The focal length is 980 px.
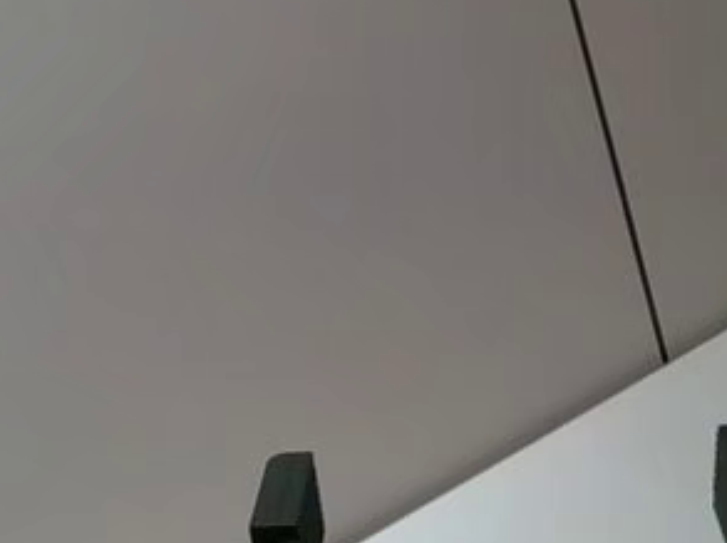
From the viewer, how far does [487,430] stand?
1.903 feet

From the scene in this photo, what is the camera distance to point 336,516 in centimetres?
55.6

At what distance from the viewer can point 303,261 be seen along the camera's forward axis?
0.512 metres

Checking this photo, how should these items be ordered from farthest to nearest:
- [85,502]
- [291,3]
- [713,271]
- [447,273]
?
[713,271] > [447,273] > [85,502] > [291,3]

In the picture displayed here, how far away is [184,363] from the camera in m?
0.504

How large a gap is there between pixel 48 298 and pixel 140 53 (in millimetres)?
121

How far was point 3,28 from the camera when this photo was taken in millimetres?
432

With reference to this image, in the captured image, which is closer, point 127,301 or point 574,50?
point 127,301

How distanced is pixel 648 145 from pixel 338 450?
9.86 inches

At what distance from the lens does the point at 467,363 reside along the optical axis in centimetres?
56.4

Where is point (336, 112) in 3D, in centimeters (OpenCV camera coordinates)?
(-1.4, -8.1, 49.7)

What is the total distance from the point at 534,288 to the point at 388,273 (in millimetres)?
93

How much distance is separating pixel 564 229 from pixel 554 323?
2.23 inches

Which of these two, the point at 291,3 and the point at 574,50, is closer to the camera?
the point at 291,3

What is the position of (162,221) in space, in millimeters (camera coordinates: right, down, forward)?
(-95, -25, 481)

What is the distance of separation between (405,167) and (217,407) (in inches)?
6.11

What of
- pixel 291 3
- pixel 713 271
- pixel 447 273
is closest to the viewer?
pixel 291 3

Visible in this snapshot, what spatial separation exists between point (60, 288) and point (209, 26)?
0.140m

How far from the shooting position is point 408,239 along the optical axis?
530 mm

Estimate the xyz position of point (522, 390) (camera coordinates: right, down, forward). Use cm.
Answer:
(9.4, 6.9, 58.2)

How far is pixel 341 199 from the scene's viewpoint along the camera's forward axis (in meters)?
0.510

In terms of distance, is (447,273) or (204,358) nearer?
(204,358)

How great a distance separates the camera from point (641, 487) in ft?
1.694
